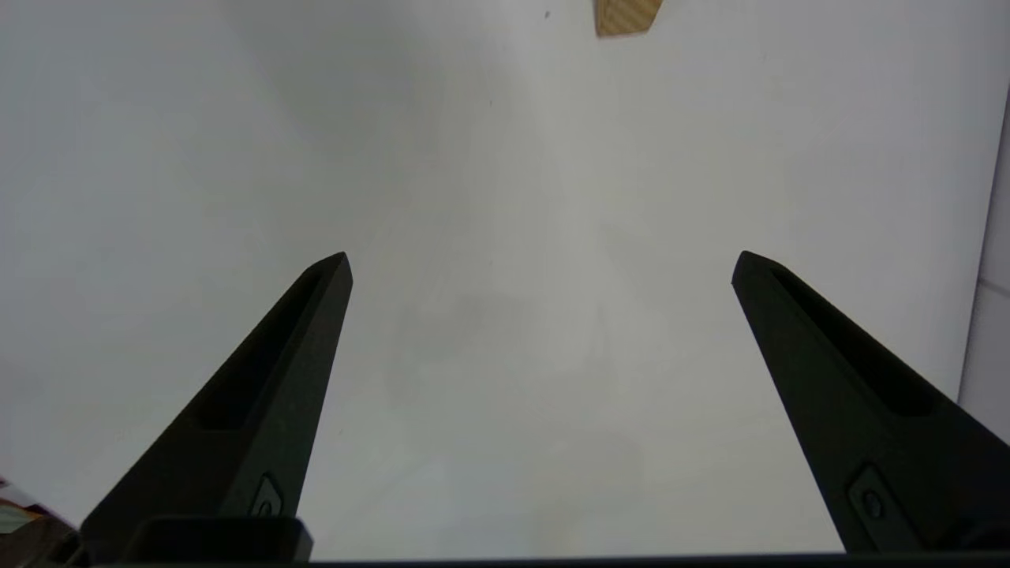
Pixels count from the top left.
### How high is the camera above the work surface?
~24.3 centimetres

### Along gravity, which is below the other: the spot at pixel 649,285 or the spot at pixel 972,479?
the spot at pixel 649,285

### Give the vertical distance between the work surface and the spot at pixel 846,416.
~19.4 centimetres

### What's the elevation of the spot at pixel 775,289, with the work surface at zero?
~16.4 centimetres

